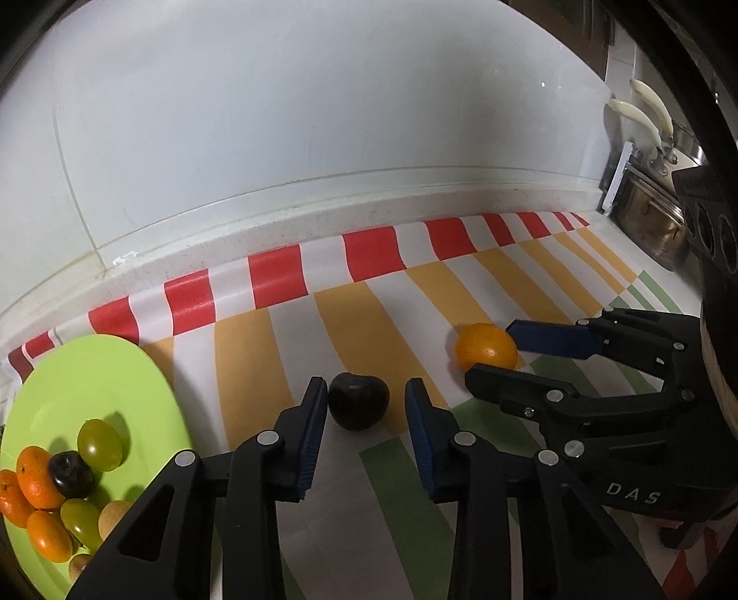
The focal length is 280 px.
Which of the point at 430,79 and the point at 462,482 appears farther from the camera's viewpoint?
the point at 430,79

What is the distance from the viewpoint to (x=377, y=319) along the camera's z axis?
0.578ft

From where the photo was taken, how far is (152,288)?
156 mm

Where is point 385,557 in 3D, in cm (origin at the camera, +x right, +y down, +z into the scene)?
(0.8, 10.1, 8.5)

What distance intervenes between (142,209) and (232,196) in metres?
0.07

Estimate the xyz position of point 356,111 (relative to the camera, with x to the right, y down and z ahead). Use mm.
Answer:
(-7, -139, 158)

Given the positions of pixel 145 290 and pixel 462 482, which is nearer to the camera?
pixel 462 482

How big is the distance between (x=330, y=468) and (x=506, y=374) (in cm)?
8.8

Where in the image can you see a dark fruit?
(71, 473)

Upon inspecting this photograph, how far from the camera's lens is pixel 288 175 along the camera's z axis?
173 millimetres

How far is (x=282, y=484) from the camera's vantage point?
64 millimetres

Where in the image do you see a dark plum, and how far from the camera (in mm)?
(359, 401), 115 mm

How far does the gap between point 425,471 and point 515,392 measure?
0.06 m

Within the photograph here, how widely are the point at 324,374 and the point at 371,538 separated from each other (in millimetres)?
87

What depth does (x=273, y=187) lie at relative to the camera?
0.571ft

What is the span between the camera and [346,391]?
116mm

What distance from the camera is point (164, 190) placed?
0.444ft

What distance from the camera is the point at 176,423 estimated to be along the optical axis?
10.1 cm

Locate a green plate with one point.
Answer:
(88, 383)

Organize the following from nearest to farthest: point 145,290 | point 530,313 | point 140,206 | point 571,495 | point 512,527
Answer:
point 571,495, point 512,527, point 140,206, point 145,290, point 530,313

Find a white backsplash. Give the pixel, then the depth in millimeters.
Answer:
(324, 115), 152 millimeters

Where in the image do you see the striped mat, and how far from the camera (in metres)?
[378, 319], 0.176 metres
